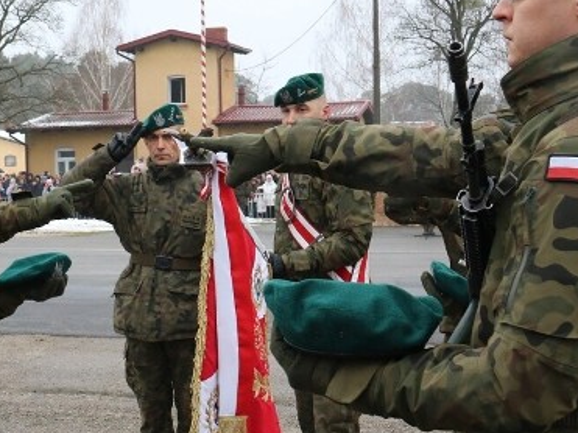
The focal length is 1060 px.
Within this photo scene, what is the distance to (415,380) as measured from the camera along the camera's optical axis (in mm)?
2148

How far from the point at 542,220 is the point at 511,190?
0.21 meters

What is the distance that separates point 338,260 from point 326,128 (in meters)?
2.89

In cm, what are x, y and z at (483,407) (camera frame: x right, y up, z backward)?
(37, -37, -209)

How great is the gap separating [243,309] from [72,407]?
3.18 m

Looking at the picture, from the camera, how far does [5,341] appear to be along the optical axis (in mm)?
10493

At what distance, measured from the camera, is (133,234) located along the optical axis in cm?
584

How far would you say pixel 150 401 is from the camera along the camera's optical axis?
5.82 metres

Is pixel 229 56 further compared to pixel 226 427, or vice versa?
pixel 229 56

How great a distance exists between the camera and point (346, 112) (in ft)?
139

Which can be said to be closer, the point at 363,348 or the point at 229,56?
the point at 363,348

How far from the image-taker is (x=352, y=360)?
7.29 feet

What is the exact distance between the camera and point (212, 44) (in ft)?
140

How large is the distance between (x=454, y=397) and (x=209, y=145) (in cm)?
115

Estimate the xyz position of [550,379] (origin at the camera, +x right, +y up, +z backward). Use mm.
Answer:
(494, -311, -2085)

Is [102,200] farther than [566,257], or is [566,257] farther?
[102,200]

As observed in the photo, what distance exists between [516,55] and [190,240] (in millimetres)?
3484

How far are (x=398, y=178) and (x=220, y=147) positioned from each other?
53 cm

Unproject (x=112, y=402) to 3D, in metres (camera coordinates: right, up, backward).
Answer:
(-1.37, -1.45, -8.10)

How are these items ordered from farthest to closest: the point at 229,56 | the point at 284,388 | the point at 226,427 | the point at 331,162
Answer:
the point at 229,56, the point at 284,388, the point at 226,427, the point at 331,162

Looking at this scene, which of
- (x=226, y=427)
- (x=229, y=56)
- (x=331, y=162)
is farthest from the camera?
(x=229, y=56)

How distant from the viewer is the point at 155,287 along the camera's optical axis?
18.9 ft

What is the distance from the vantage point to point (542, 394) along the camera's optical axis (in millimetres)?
2090
